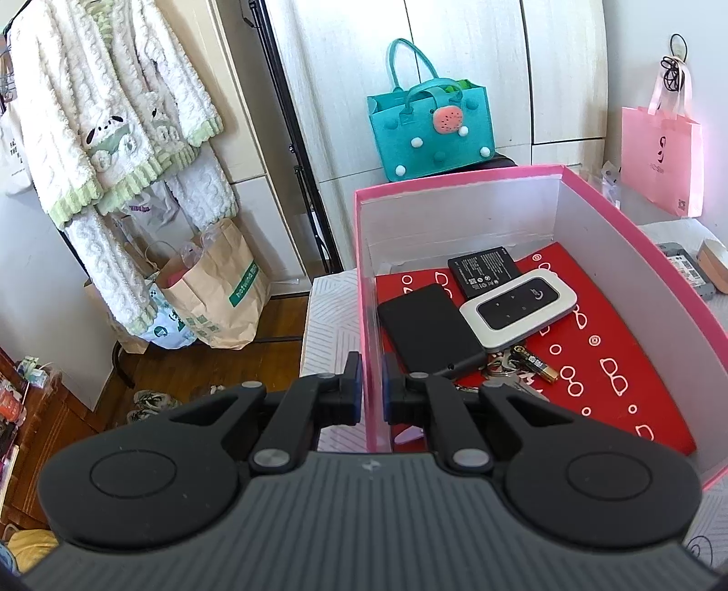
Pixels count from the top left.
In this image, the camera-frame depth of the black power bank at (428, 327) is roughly 0.263 m.
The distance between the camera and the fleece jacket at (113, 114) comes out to 0.519 m.
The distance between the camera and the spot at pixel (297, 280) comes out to 1.377 m.
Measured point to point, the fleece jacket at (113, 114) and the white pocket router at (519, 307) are 0.831 m apart.
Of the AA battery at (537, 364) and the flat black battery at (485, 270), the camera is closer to the AA battery.
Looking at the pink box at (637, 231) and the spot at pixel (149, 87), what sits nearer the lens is the pink box at (637, 231).
